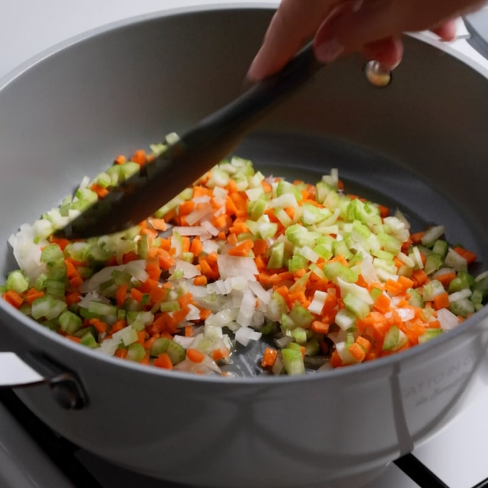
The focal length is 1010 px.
How wide does the metal rivet on handle at pixel 377,74 measure? Report lengths in cm. Round it.
roughly 2 cm
Please tell me how long the white onion piece at pixel 236,266 is. Report lengths in cm. Round it.
roughly 2 cm
what depth is the diced celery at pixel 339,272 at
Report lengths in cm. Round it.
roughly 52 cm
The diced celery at pixel 339,272, length end to end? Report lengths in cm. Round it.
roughly 2 cm
Distance of the white onion piece at pixel 236,266 relative to the diced celery at pixel 339,272? Report lengths in cm. Round it.
roughly 6 cm
